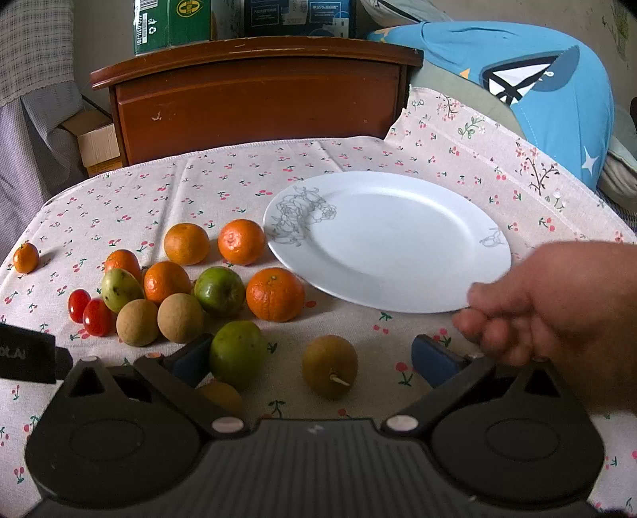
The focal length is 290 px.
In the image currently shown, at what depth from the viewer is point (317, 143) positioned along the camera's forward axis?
1.357 feet

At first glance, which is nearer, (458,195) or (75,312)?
(75,312)

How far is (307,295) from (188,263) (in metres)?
0.09

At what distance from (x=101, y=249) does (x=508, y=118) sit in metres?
0.43

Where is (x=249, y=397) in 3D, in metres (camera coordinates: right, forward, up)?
(-0.032, 0.133, -0.063)

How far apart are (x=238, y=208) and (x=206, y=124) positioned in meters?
0.20

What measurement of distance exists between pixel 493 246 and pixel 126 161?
0.50m

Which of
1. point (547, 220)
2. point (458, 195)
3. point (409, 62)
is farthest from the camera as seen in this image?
point (409, 62)

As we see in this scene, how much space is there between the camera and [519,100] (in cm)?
21.7

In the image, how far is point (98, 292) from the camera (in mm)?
185

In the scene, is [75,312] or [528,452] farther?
[75,312]

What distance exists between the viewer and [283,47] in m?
0.32

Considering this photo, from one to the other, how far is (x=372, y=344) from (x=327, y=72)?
0.39 meters

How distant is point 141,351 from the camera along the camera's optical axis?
0.15 m

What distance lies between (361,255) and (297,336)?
8.4cm

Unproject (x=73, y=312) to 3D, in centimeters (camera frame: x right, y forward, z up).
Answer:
(-16.5, 15.3, -3.0)

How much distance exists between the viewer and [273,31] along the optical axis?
48.8 cm

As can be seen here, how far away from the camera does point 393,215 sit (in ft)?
0.86

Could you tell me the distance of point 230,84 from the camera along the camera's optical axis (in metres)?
0.35

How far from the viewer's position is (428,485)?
3.8 cm

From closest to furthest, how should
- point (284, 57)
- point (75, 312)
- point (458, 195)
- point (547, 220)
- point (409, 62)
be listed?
point (75, 312) < point (547, 220) < point (458, 195) < point (284, 57) < point (409, 62)

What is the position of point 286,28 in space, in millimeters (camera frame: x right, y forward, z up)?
(-60, 480, 510)

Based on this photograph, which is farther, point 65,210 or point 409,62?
point 409,62
